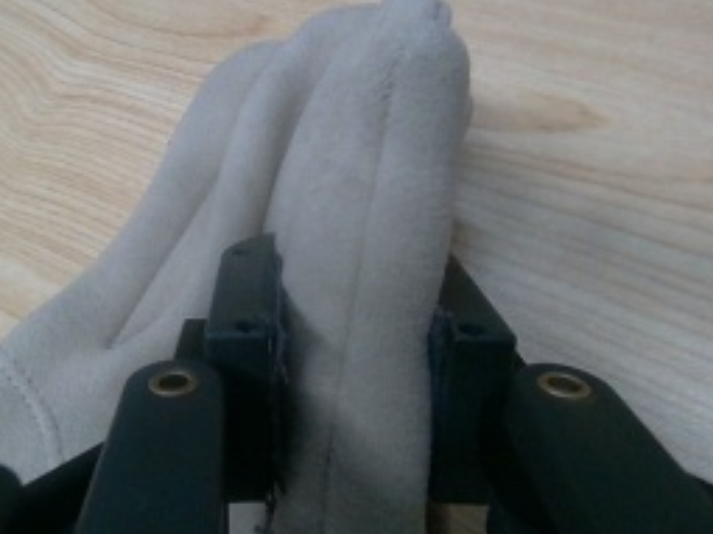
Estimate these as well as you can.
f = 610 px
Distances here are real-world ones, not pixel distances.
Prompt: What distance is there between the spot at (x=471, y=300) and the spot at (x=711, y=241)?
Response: 67 millimeters.

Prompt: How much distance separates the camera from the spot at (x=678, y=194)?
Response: 132 millimeters.

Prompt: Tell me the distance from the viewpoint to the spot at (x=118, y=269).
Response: 128 millimeters.

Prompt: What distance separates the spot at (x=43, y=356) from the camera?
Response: 116 millimeters.

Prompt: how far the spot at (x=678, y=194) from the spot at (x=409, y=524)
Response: 91 millimeters.

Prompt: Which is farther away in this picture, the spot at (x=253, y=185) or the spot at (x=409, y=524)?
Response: The spot at (x=253, y=185).

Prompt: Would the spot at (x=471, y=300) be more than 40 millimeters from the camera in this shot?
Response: Yes.

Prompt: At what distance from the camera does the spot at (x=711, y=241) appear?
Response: 126 millimeters.

